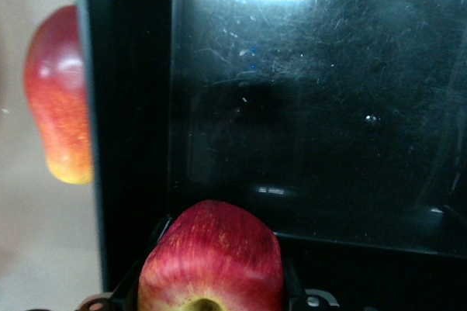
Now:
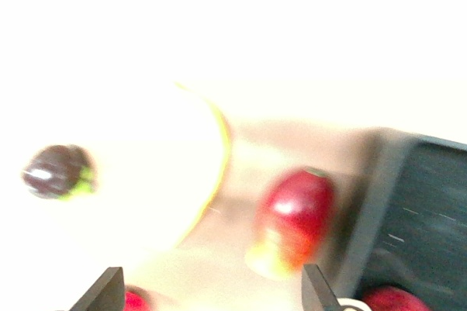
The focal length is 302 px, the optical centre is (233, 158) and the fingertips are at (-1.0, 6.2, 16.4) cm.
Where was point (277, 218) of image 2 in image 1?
[39, 86]
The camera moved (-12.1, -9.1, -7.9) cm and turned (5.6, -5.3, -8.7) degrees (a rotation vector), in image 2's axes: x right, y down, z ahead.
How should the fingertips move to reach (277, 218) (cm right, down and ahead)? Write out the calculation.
Match in image 1: (39, 86)
Lens distortion: small
With the camera's turn undone = (39, 86) rotated by (-5.6, 5.3, 8.7) degrees = (90, 95)
Shift in x = 90 − 277 = -187 px
Pixels from centre = 90 − 233 = -143 px
Depth = (focal length × move right − pixels from centre × move ahead) ÷ shift = (302 × (-12.1) − (-143) × (-7.9)) ÷ (-187) = (-3654.2 − 1129.7) ÷ (-187) = -4783.9 ÷ (-187) = 25.6 cm
Right of the camera = (x − centre x) × depth ÷ focal length = (277 − 233) × 25.6 ÷ 302 = 3.7 cm
Down from the camera = (y − centre y) × depth ÷ focal length = (218 − 158) × 25.6 ÷ 302 = 5.1 cm
From the fingertips = (right, down, depth) − fingertips = (3.7, 5.1, 25.6) − (-1.0, 6.2, 16.4) = (4.7, -1.1, 9.2) cm
Would the fingertips close on that exact spot? no
